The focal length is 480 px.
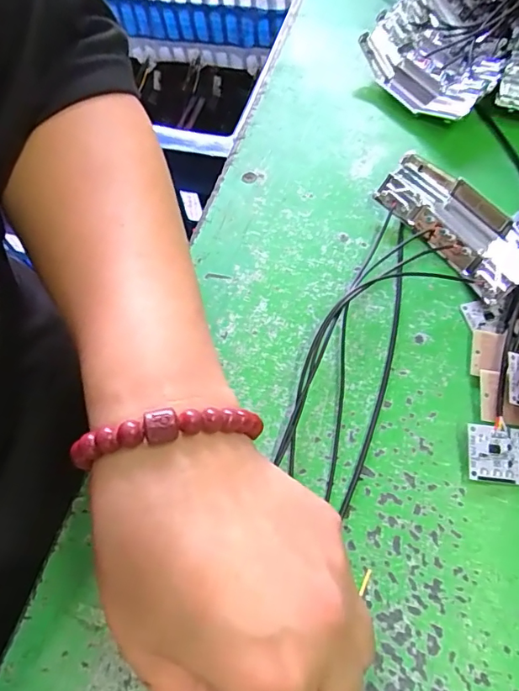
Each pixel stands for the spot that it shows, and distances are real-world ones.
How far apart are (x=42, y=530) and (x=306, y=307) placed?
0.200 metres

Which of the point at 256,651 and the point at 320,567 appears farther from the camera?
the point at 320,567

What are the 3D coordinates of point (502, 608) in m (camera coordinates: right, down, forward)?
(0.099, 0.106, 0.191)

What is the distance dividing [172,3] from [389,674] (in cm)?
108.1

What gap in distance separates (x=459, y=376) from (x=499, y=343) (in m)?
0.027

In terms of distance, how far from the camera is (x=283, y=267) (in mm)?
278

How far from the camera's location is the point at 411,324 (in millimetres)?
252

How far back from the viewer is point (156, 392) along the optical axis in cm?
15.7

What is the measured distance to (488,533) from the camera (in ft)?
0.669

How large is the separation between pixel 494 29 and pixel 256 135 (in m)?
0.167

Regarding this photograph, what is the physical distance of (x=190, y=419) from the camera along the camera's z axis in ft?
0.495

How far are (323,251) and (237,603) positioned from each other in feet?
0.651

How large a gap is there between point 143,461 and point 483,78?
0.308 metres

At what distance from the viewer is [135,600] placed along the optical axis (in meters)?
0.142

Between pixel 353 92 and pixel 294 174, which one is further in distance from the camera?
pixel 353 92

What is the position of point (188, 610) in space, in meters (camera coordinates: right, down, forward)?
(-0.020, 0.075, 0.135)

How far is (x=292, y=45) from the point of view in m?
0.377

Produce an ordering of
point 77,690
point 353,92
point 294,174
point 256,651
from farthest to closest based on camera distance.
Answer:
point 353,92
point 294,174
point 77,690
point 256,651

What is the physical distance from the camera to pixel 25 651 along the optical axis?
201 mm

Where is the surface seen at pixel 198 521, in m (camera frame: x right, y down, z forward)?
(-0.018, 0.052, 0.142)

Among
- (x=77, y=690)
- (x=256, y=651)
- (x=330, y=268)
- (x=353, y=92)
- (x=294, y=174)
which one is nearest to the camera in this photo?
(x=256, y=651)

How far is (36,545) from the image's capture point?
0.279 m

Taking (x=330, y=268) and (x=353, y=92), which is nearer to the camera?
(x=330, y=268)
